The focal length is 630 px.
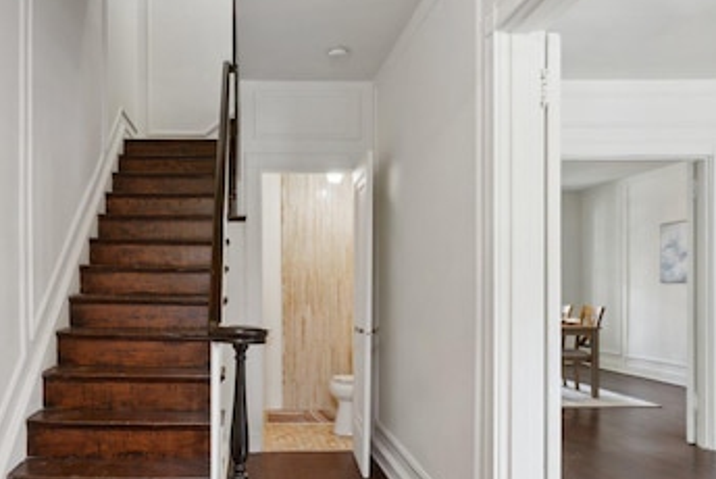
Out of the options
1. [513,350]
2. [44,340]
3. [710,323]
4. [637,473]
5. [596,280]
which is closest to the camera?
[513,350]

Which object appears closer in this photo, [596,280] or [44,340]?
[44,340]

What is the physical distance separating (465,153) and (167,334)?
1.68m

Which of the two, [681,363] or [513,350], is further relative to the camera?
[681,363]

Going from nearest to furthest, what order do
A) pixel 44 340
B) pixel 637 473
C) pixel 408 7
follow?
pixel 44 340, pixel 408 7, pixel 637 473

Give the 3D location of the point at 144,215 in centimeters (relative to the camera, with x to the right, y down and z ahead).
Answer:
(-141, -16, 401)

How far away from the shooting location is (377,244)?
14.8 ft

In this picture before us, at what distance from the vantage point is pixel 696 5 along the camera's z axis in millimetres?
3808

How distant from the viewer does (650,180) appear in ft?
29.4

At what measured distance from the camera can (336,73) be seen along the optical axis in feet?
14.8

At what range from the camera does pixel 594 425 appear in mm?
5689

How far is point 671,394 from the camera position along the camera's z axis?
7.45 m

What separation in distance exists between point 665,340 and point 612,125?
4554 mm

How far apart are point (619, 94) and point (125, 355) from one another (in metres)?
3.92

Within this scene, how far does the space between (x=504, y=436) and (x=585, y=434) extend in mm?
3442

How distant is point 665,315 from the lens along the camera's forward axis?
8596mm

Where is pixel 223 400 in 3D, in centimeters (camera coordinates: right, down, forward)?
(-63, 75, 282)

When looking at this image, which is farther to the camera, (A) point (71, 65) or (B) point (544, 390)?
(A) point (71, 65)

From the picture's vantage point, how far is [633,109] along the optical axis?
503 cm

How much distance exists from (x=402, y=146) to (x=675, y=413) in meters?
4.24

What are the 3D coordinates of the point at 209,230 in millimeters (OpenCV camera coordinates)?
(-983, -59, 4028)

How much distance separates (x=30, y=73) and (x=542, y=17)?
7.16 ft

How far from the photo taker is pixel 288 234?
614 cm
